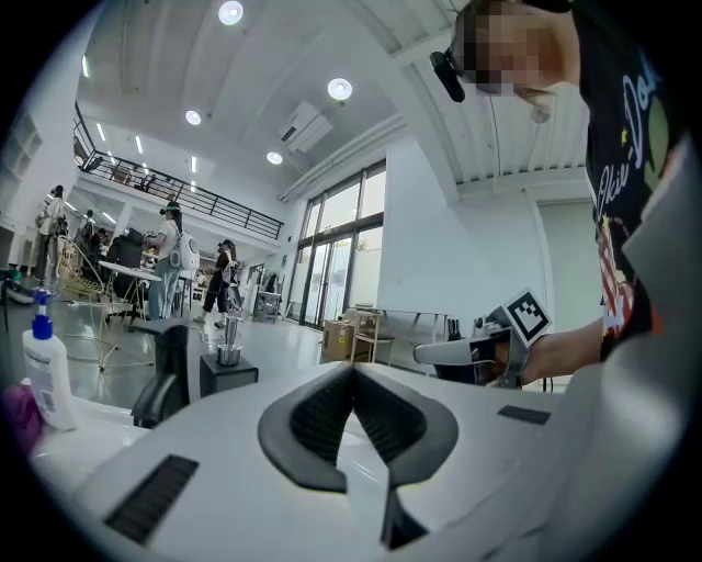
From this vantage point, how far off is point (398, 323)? Approximately 194 cm
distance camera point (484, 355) Approximately 15 cm
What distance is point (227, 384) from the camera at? Approximately 16 cm
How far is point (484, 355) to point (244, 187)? Approximately 679 cm
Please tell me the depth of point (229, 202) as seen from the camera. Approximately 453 cm
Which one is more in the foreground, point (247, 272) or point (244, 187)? Point (244, 187)
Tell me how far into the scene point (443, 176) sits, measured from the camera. Approximately 165 cm
